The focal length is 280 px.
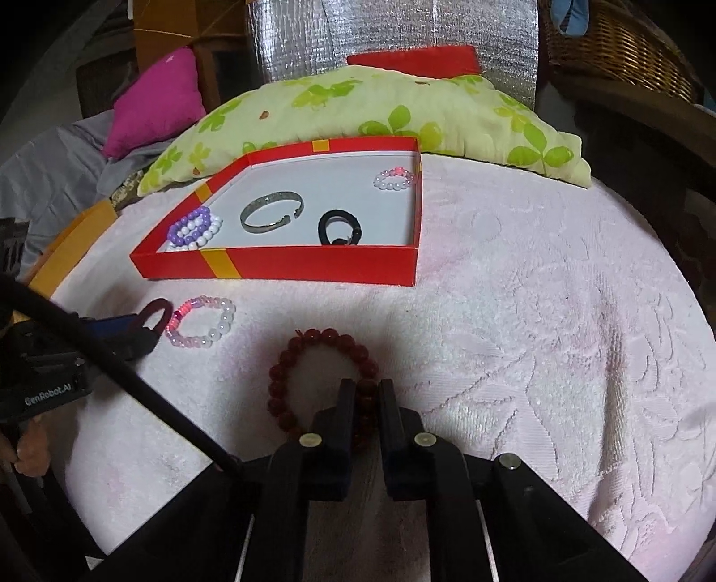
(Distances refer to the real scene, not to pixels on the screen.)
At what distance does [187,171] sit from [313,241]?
422mm

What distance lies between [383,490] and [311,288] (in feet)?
0.418

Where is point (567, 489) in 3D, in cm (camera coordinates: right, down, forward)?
(9.8, 8.3, 8.3)

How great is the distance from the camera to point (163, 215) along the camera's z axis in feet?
1.048

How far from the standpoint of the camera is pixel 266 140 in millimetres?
353

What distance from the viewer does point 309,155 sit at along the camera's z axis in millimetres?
354

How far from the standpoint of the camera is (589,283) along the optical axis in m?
0.171

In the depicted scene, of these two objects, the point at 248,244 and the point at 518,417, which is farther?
the point at 248,244

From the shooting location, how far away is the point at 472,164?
32.8cm

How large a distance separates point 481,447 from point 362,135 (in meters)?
0.395

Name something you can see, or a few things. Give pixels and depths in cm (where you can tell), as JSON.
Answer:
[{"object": "pink towel", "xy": [537, 314], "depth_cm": 15.4}, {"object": "red bead bracelet", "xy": [322, 367]}]

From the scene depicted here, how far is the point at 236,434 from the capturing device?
11.7cm

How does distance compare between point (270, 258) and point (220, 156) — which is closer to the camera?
point (270, 258)

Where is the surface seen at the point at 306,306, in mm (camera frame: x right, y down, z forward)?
(-35, -5, 167)

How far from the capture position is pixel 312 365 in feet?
0.457

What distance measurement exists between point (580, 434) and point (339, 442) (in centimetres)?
12.6

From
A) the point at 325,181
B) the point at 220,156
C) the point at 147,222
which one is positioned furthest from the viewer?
the point at 220,156

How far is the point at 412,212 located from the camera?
227mm
